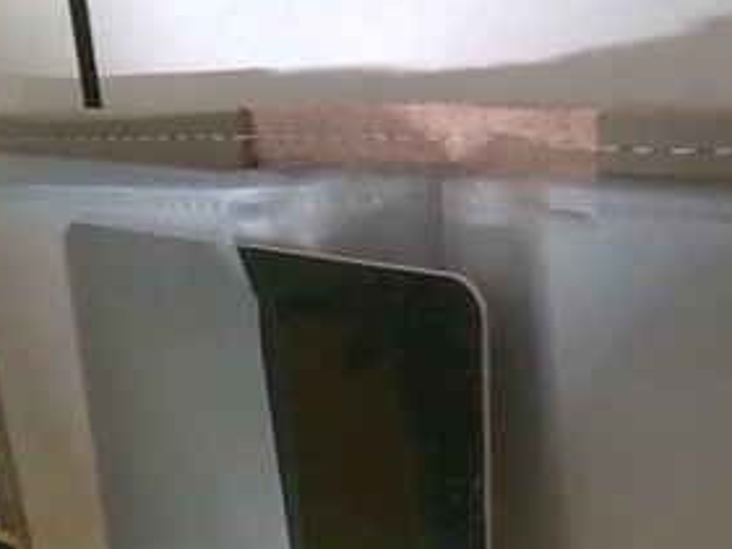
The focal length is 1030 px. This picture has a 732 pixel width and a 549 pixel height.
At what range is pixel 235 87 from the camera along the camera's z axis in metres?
0.11

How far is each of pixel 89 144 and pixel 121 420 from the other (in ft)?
0.10

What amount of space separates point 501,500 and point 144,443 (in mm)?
45

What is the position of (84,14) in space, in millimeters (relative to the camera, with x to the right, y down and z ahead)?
(-33, -30, 128)

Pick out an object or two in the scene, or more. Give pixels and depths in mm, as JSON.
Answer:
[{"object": "black card", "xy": [376, 526], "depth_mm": 88}]

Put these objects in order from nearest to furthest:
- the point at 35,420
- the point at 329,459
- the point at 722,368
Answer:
1. the point at 722,368
2. the point at 329,459
3. the point at 35,420

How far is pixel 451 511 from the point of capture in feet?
0.27

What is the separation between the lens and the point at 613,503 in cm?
7.6

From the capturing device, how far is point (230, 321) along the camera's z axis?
95mm

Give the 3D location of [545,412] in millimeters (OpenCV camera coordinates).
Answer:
(14, 11, 78)

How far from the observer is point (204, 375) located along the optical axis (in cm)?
10.0

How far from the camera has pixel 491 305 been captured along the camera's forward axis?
0.08 m

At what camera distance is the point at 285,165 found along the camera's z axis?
10.1 centimetres

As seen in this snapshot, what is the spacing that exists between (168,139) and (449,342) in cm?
4.8

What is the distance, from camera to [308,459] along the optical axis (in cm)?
9.2

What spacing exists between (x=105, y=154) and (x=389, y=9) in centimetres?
3.8

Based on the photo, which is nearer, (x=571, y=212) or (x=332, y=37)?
(x=571, y=212)

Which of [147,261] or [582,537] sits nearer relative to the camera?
[582,537]
